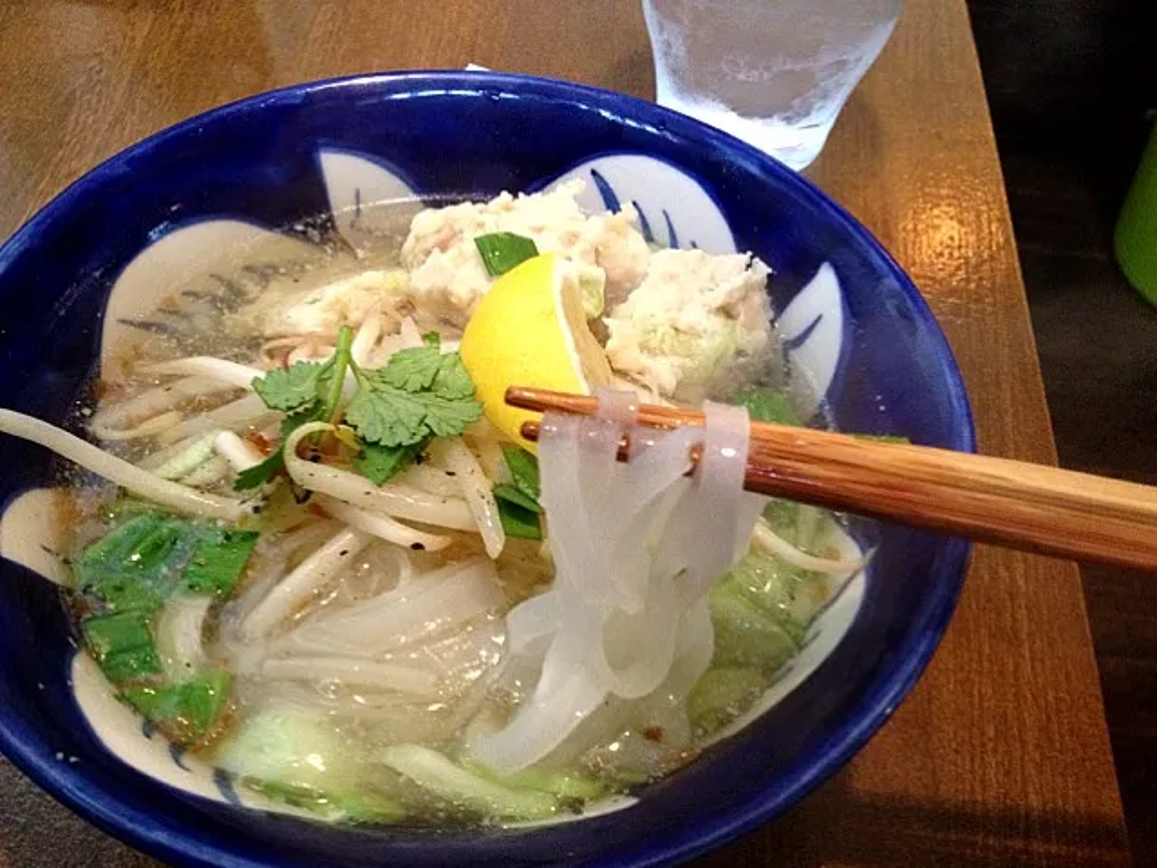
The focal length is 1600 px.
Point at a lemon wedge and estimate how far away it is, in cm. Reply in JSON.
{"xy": [532, 340], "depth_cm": 32.5}
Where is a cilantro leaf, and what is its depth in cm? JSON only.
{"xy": [413, 400], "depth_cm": 32.7}
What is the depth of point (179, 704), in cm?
31.1
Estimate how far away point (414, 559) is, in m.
0.34
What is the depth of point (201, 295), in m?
0.39
